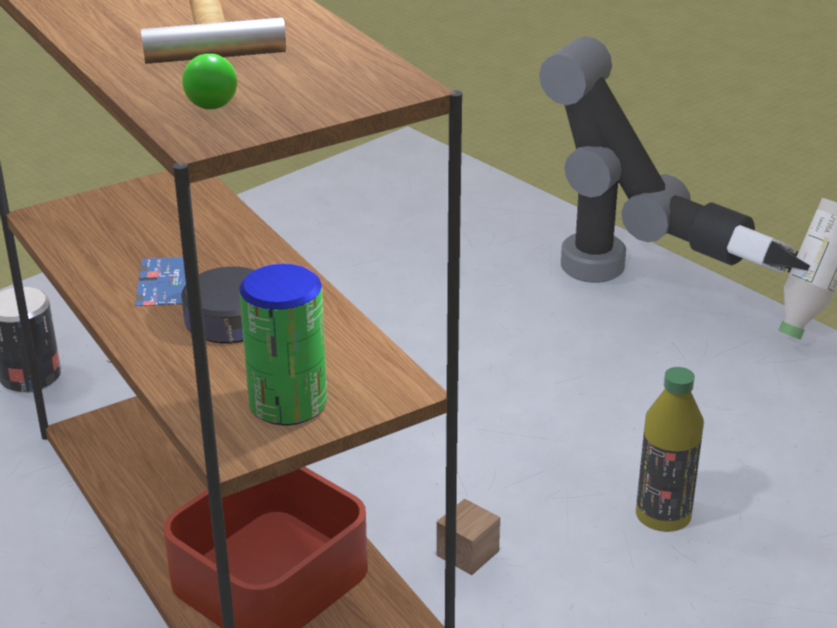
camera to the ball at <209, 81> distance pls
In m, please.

1.02

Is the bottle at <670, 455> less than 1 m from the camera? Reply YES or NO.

NO

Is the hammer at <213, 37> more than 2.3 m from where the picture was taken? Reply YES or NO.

NO

